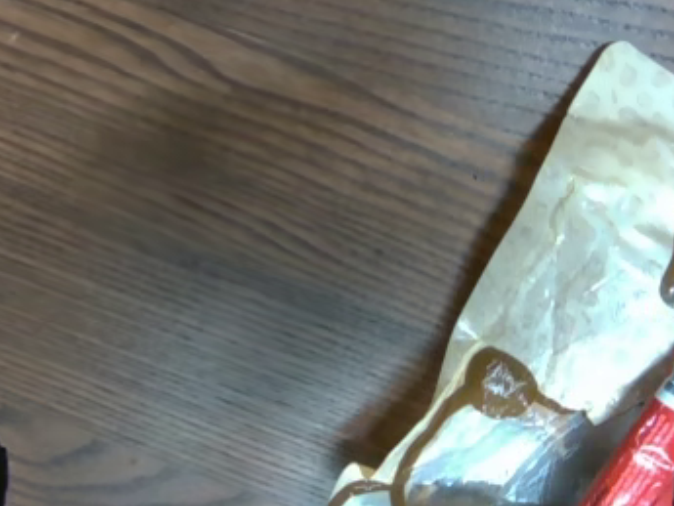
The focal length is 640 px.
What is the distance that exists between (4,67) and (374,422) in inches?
6.99

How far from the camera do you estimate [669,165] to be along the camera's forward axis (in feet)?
0.603

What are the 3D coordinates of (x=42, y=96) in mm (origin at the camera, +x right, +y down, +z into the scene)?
(-99, -52, 209)

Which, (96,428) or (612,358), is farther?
(96,428)

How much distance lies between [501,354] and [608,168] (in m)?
0.066

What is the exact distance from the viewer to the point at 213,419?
241 millimetres

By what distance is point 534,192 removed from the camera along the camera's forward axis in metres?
0.190

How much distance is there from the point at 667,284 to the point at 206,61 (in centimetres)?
15.3

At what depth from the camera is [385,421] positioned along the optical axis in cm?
23.5

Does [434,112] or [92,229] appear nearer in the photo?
[434,112]

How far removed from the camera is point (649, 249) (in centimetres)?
18.0

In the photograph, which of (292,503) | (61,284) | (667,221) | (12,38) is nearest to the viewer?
(667,221)

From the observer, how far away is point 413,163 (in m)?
0.205

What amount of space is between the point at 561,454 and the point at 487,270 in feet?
0.213

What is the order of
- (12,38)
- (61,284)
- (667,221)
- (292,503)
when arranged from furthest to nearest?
(292,503) → (61,284) → (12,38) → (667,221)

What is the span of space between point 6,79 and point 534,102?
172 millimetres

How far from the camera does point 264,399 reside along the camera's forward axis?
23.7 centimetres

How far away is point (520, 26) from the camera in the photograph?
7.49 inches

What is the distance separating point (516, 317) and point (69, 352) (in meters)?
0.162

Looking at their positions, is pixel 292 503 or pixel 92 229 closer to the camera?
pixel 92 229

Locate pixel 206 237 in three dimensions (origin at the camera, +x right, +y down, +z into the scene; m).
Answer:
(-0.045, -0.005, 0.219)

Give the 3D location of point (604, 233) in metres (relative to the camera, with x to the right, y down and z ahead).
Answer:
(0.077, -0.006, 0.182)

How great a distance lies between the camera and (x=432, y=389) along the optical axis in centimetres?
22.9
